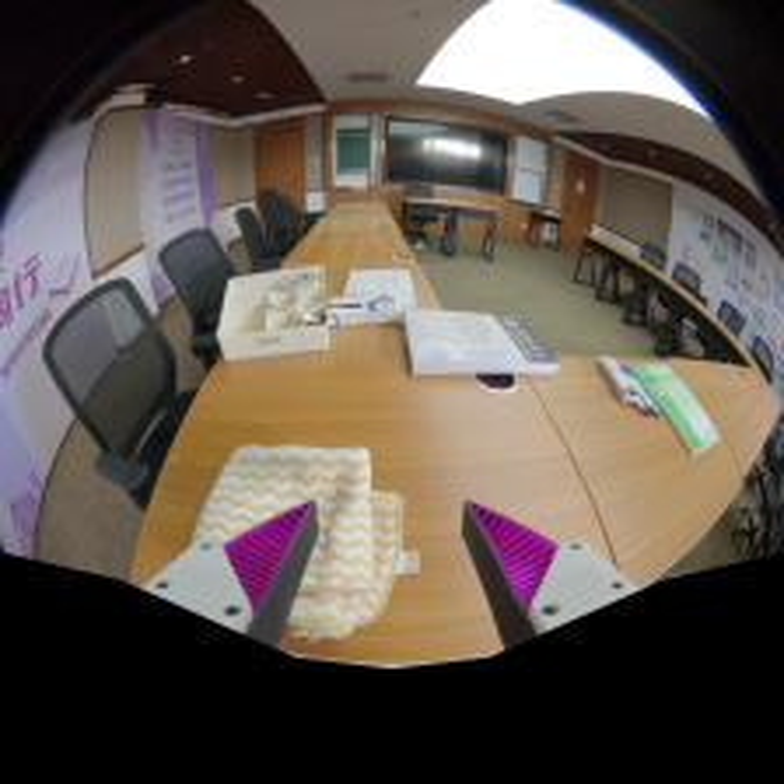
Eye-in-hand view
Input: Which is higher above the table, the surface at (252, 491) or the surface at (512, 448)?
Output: the surface at (252, 491)
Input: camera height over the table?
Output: 31.4 cm
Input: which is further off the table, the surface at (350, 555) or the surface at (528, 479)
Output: the surface at (350, 555)
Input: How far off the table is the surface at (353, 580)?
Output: 3.8 cm
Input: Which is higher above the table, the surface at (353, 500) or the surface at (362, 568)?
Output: the surface at (353, 500)
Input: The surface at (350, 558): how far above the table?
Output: 4.4 cm
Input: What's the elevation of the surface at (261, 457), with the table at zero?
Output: 6.7 cm
